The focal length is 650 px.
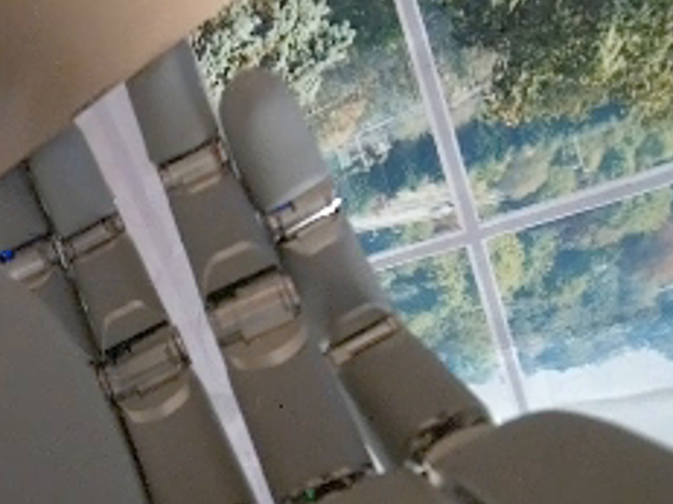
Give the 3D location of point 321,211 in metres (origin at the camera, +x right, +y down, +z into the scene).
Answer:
(-0.004, -0.006, 0.125)

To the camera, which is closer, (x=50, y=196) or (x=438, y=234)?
(x=50, y=196)

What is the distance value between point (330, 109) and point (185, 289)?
0.156 meters

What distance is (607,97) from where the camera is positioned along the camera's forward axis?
421 mm

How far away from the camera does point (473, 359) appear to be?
1.577 ft

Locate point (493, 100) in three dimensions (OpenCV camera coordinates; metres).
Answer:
(0.078, -0.074, 0.426)

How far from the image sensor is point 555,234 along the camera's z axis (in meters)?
0.448

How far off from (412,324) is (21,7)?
390 millimetres

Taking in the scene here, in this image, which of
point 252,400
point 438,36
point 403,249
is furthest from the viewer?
point 403,249

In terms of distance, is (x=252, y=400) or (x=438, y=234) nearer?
(x=252, y=400)

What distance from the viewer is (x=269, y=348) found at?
4.45 inches

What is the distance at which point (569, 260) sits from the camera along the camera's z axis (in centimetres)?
45.2

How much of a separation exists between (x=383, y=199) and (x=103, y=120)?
19.3 centimetres

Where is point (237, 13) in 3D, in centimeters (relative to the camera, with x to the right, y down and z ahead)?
(-6.3, -13.2, 41.6)

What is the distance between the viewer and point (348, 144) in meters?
0.440

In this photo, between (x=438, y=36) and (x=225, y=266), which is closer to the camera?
(x=225, y=266)

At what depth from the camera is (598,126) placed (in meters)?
0.427

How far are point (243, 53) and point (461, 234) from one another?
6.65 inches

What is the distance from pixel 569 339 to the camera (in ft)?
1.537

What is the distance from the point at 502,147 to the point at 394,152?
5.6 cm

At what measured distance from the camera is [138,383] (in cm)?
11.4

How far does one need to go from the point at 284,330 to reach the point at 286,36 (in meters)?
0.334

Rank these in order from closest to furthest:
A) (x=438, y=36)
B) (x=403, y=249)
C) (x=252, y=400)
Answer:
(x=252, y=400), (x=438, y=36), (x=403, y=249)
